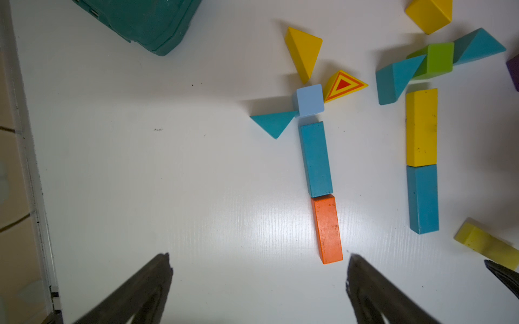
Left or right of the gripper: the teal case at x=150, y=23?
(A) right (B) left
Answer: B
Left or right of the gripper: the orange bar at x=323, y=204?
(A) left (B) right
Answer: B
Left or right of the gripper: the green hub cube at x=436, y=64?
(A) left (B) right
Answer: B
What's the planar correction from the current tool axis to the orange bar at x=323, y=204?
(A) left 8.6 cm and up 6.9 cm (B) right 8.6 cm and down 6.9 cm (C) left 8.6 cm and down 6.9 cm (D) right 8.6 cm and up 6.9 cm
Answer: B
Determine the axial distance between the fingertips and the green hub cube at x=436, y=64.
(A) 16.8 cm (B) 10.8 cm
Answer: A
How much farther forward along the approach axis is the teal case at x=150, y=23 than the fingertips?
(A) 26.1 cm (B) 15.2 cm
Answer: B
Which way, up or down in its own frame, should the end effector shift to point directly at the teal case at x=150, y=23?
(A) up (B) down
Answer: A
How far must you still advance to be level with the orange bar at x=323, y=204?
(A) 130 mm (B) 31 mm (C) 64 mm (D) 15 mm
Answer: A
